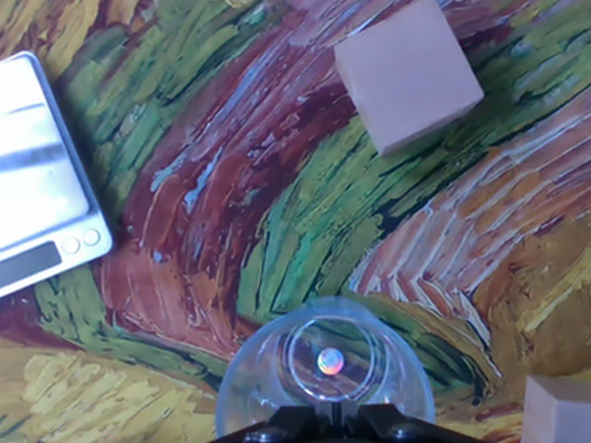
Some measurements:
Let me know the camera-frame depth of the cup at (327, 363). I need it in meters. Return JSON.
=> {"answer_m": 0.418}
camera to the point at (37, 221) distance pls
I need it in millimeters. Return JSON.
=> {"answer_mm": 423}
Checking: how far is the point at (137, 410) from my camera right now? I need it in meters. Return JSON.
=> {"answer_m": 0.430}
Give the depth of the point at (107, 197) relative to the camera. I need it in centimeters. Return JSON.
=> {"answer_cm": 43.1}
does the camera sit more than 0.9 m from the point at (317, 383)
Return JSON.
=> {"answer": false}
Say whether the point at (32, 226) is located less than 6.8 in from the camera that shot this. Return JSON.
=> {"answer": false}
